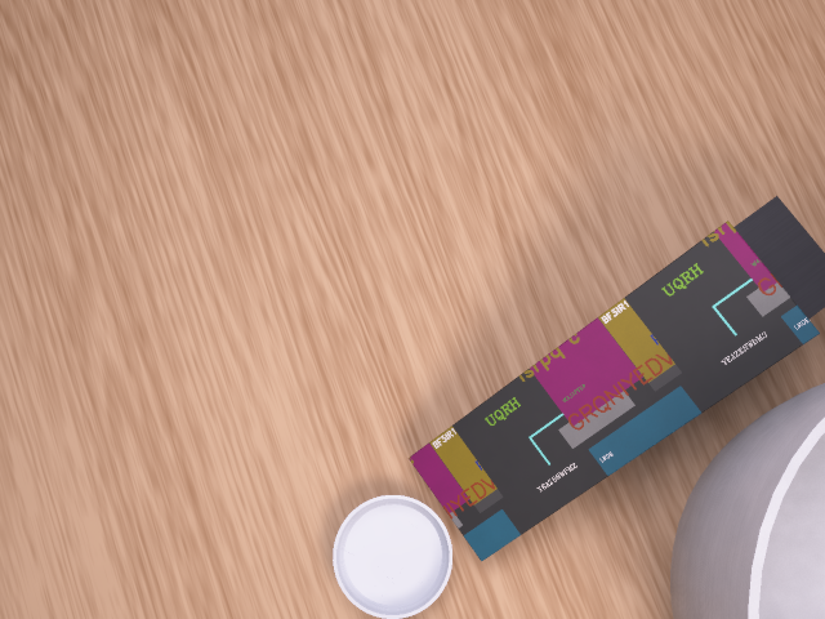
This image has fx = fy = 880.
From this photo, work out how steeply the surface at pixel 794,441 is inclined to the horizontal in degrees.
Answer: 90
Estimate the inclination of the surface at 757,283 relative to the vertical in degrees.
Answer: 66
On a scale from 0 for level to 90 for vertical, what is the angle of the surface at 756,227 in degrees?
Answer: 0
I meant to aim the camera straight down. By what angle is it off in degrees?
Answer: 11
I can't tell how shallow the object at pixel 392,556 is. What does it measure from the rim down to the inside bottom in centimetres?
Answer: 1.2
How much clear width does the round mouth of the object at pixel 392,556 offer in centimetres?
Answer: 6.6
